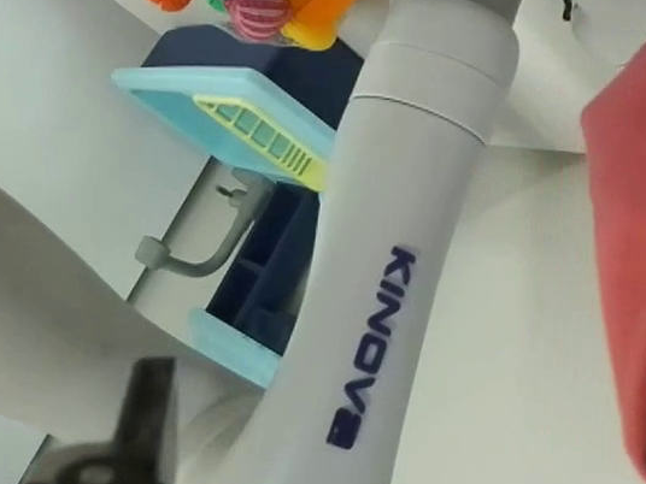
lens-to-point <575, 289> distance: 79 centimetres
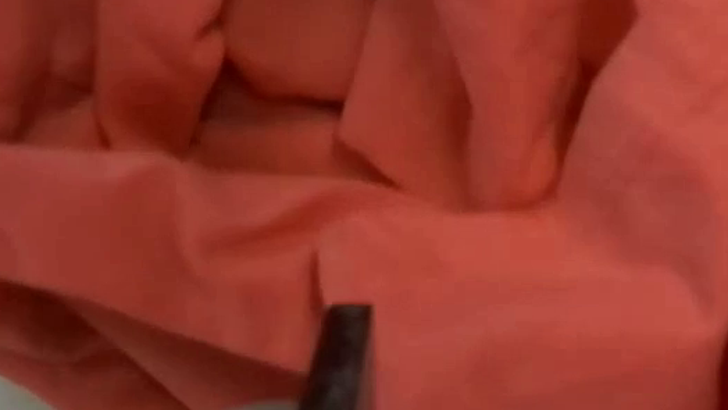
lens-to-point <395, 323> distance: 20 centimetres
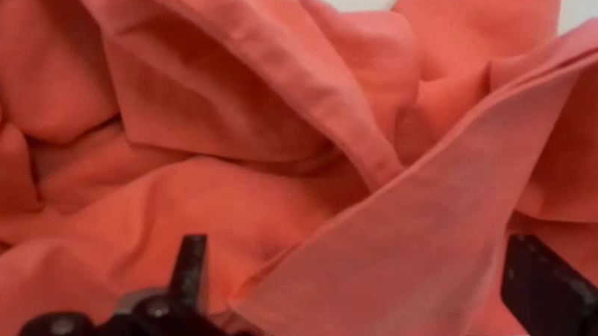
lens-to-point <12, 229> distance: 17 centimetres
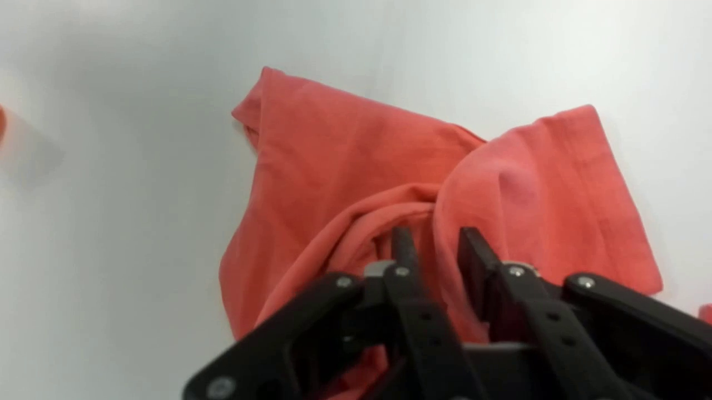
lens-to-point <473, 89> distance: 25 centimetres
